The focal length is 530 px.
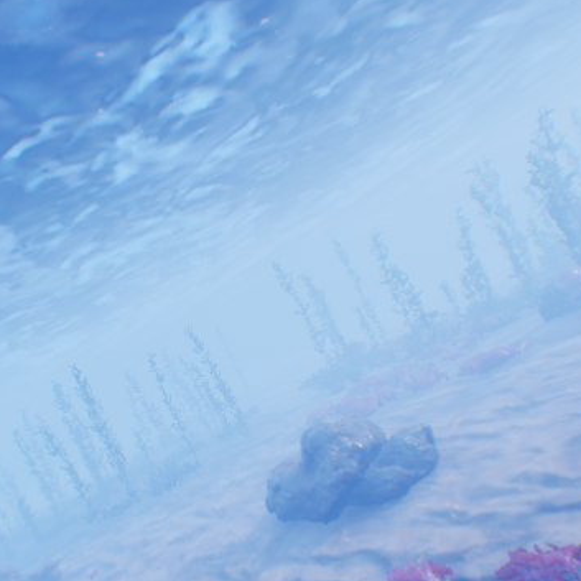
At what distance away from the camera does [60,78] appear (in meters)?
12.3

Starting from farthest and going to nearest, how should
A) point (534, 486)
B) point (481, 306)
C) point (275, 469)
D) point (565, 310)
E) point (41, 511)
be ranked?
point (41, 511), point (481, 306), point (565, 310), point (275, 469), point (534, 486)

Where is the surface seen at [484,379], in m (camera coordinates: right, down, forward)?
(7.14, 3.54, 20.89)

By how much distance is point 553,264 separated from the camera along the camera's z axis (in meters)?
36.0

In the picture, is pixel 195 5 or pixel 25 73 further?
pixel 195 5

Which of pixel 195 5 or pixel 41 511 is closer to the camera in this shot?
pixel 195 5

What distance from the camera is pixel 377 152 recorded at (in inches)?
1610

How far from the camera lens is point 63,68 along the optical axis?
12.1 metres

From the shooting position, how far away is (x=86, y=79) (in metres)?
13.0

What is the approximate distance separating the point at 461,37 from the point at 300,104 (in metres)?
8.24

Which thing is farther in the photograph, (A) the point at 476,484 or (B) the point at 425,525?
(A) the point at 476,484

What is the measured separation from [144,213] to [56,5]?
48.1ft

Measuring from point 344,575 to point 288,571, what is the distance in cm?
179

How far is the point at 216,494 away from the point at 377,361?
17.1 metres

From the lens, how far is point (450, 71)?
3063 centimetres

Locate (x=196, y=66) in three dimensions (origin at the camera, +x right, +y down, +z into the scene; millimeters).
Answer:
(-2693, -5915, 15425)

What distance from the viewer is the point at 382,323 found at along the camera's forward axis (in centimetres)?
5678

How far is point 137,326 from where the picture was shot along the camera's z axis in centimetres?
6813

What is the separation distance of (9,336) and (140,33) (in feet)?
90.9

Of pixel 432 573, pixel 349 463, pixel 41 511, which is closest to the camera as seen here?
pixel 432 573

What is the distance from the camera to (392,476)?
13.8 m

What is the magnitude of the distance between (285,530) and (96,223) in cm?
1505

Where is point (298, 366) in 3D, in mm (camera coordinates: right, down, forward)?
(623, 8074, 54435)
